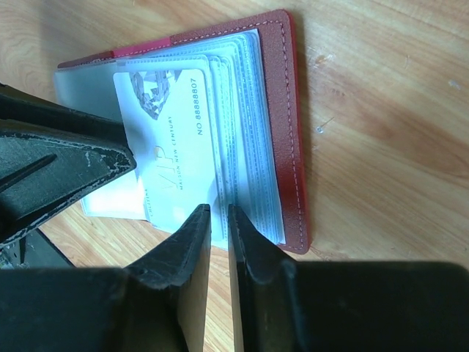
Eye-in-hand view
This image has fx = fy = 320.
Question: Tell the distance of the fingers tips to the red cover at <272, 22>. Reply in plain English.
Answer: Measured at the fingertips, my distance to the red cover at <272, 22> is 85 millimetres.

